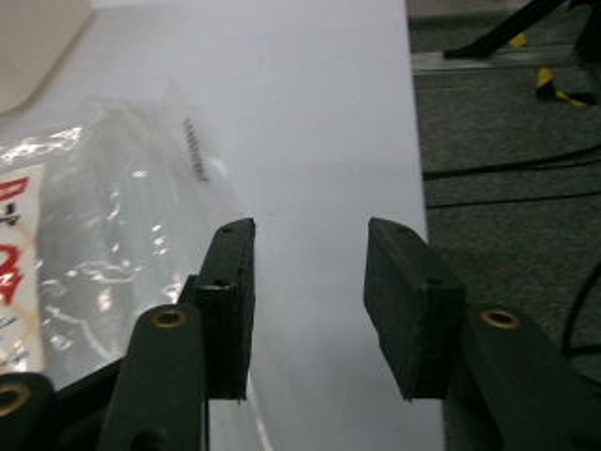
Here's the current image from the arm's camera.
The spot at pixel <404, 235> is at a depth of 9 centimeters.
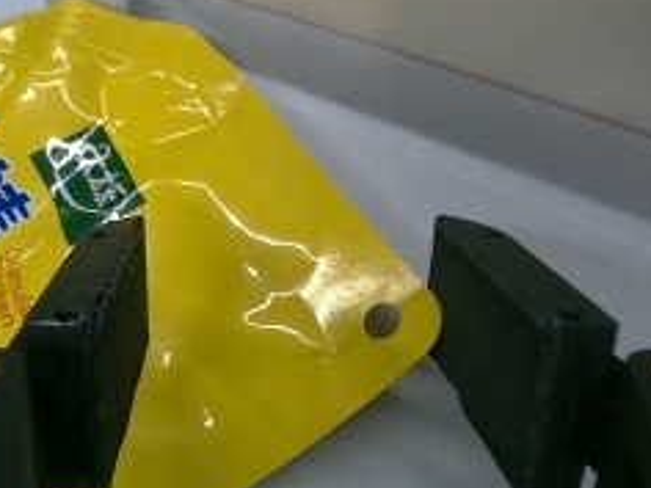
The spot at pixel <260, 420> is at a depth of 11 centimeters.
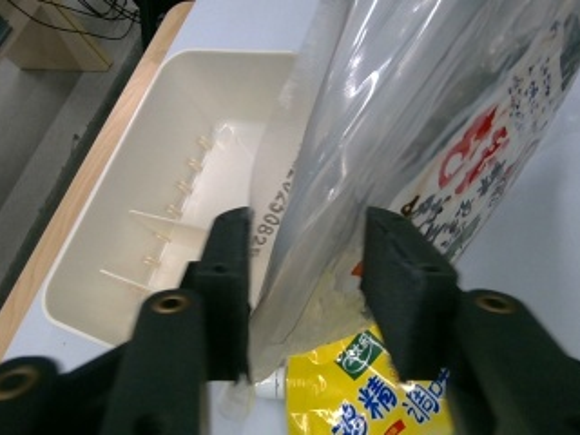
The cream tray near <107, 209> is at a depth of 29 centimeters.
